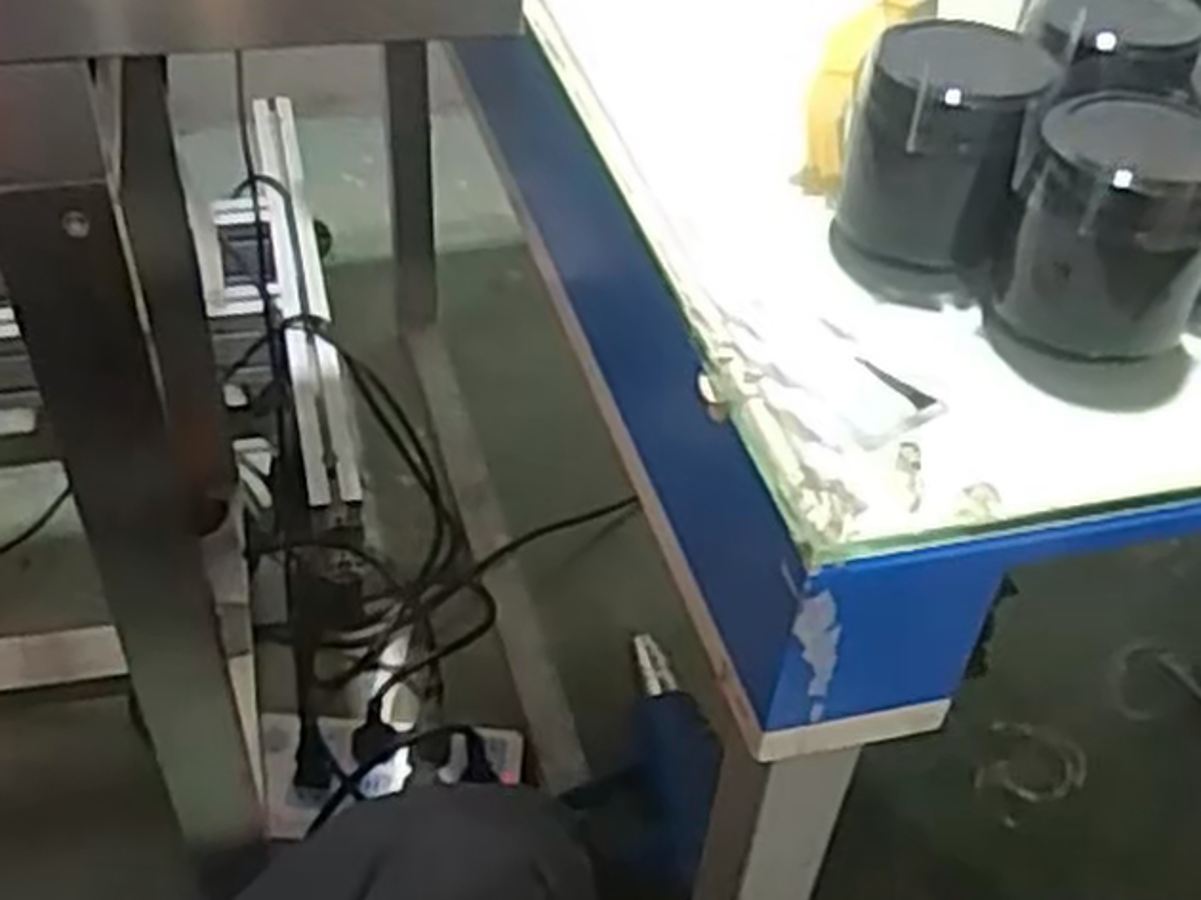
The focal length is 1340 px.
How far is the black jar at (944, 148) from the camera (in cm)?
48.4
